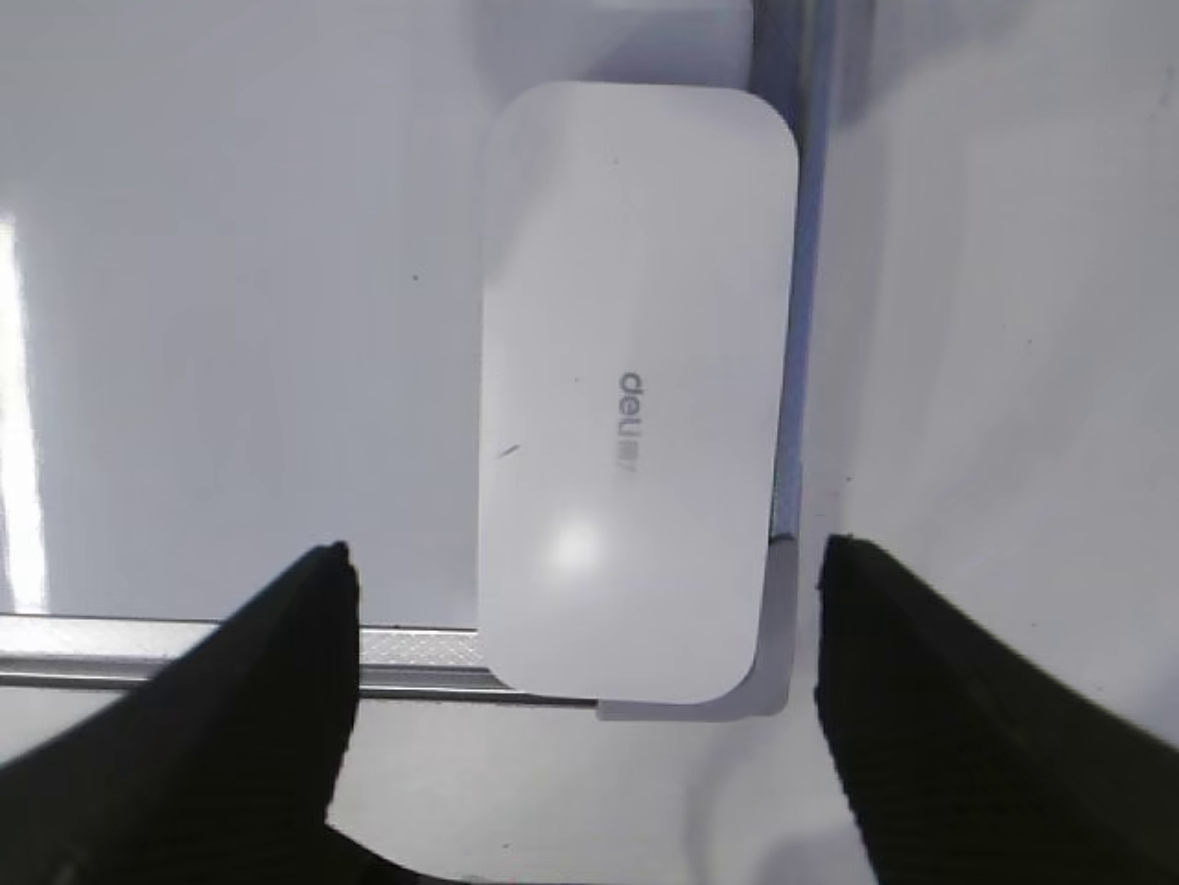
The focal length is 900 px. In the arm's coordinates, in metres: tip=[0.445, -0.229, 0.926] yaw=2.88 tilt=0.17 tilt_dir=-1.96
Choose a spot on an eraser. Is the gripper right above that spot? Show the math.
Eraser: pixel (634, 386)
Where the gripper would land: (572, 453)
Error right in the image ≈ 0.012 m
Error up in the image ≈ 0.014 m
Image right, in the arm's axes = (cos(yaw), sin(yaw)) = (cos(2.88), sin(2.88)) = (-0.966, 0.259)
Image up, in the arm's axes = (-sin(yaw), cos(yaw)) = (-0.259, -0.966)
Move = error right × image right + error up × image up = 0.012 × (-0.966, 0.259) + 0.014 × (-0.259, -0.966) = (-0.015, -0.010) m
New position = tip + move = (0.445, -0.229) + (-0.015, -0.010) = (0.430, -0.239) m
Length of the move = √((-0.015)² + (-0.010)²) = 0.018 m
Lined up (within 0.02 m)? 0.018 < 0.02, so yes
